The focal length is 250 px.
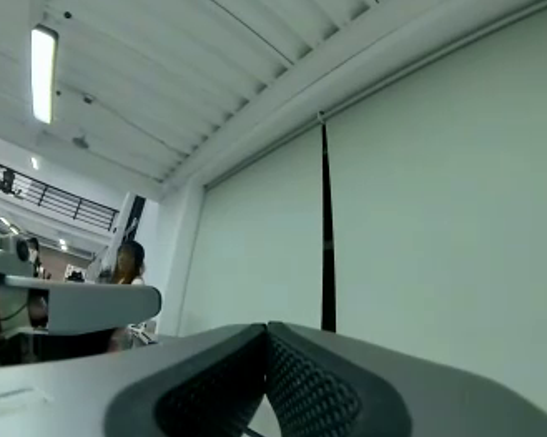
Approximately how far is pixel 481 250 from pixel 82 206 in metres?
8.652

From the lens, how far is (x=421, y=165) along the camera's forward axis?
3.282ft

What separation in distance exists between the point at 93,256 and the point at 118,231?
6.041 feet

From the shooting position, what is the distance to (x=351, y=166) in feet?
4.314

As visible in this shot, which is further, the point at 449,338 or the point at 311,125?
the point at 311,125

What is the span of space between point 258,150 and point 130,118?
132.4 cm

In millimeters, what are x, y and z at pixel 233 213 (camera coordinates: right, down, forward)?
(-344, -41, 2124)

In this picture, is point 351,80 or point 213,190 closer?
point 351,80

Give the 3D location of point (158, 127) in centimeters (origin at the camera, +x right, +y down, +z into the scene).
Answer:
(-112.4, -88.1, 218.9)

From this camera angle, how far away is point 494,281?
68.2 centimetres

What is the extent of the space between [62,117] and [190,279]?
7.288 feet

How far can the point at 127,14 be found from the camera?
1122mm

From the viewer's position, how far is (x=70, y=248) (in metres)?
6.791

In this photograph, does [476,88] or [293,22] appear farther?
[293,22]

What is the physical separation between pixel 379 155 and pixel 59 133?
3.345m

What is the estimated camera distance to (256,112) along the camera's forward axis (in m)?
1.765

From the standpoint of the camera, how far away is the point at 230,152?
6.723 feet

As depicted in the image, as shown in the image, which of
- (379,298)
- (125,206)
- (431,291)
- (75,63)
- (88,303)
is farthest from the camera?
(125,206)

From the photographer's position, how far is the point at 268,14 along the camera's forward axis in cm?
115.8

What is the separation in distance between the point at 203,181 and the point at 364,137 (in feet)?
6.085

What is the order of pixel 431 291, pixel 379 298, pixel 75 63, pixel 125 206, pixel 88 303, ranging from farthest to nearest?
pixel 125 206
pixel 75 63
pixel 379 298
pixel 431 291
pixel 88 303

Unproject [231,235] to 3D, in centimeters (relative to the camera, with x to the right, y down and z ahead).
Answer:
(-34.2, 13.9, 202.9)

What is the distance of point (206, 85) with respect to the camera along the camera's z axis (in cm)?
169.7
